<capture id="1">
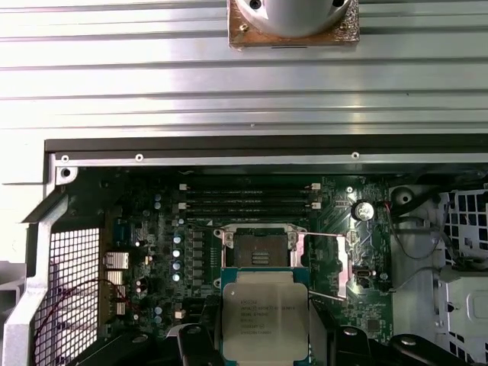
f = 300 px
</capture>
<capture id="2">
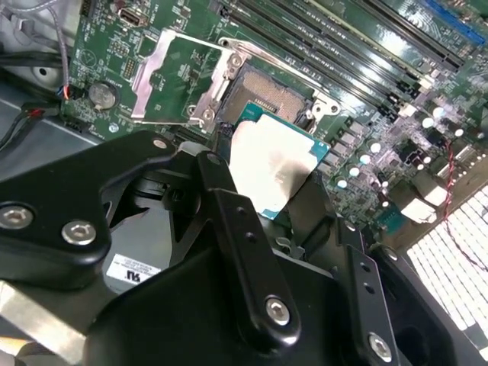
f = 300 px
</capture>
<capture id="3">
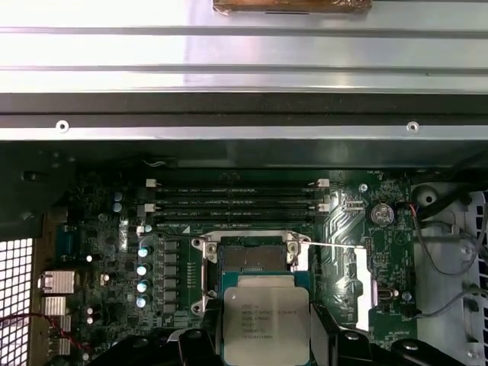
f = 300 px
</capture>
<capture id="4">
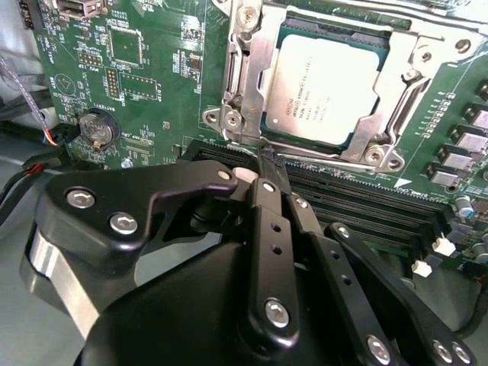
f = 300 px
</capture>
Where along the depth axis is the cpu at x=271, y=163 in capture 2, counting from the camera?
Approx. 15.2 centimeters.
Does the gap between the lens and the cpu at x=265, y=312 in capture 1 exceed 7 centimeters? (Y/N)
Y.
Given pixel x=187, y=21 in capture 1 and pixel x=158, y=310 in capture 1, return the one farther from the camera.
Pixel x=187, y=21 in capture 1.
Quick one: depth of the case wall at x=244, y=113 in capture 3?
Approx. 11.8 centimeters.
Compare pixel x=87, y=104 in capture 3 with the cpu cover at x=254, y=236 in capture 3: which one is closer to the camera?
Pixel x=87, y=104 in capture 3.
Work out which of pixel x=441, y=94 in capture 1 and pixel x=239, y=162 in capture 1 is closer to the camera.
Pixel x=239, y=162 in capture 1.
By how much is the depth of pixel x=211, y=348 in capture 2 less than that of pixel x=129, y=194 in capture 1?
28.9 centimeters.
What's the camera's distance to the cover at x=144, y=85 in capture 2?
Approx. 17.7 centimeters.
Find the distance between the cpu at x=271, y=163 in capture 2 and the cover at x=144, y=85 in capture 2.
Approx. 9.0 centimeters.
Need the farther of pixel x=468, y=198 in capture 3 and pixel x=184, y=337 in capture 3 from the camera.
Pixel x=468, y=198 in capture 3.
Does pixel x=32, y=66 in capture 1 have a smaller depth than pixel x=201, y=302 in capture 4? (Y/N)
N.
